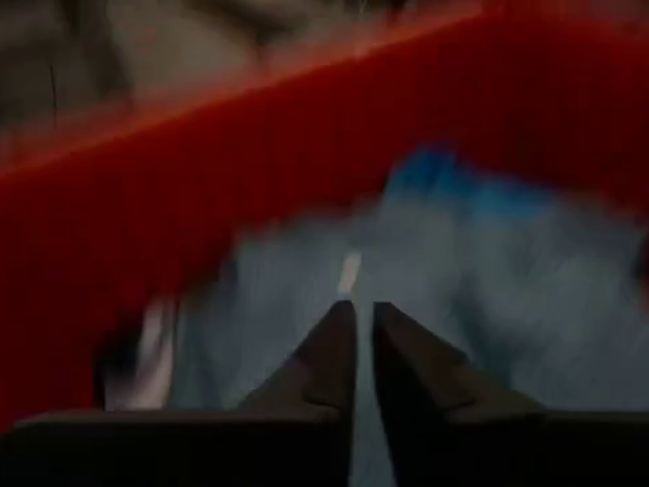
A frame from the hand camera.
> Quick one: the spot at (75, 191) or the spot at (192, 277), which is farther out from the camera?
spot at (192, 277)
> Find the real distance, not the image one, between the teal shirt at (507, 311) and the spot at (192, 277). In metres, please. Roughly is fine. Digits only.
0.25
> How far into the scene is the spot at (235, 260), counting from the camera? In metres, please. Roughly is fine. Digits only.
0.34
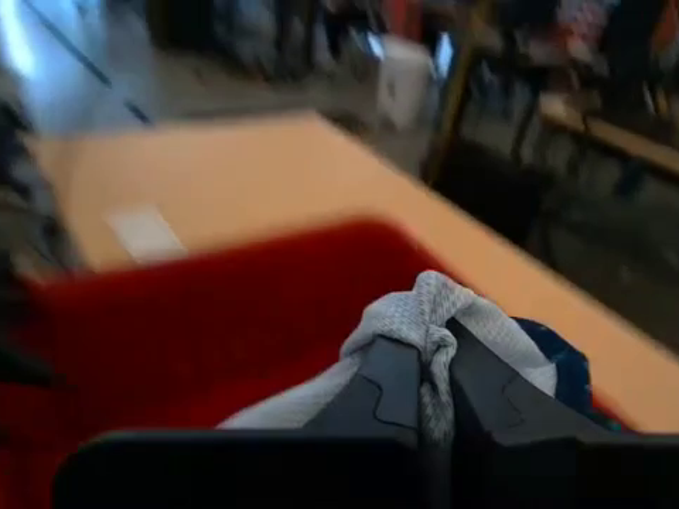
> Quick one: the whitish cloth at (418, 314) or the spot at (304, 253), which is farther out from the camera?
spot at (304, 253)
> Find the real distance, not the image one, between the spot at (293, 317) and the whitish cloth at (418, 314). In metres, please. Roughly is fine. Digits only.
0.43
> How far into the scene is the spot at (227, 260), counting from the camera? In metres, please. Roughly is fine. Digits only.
0.46
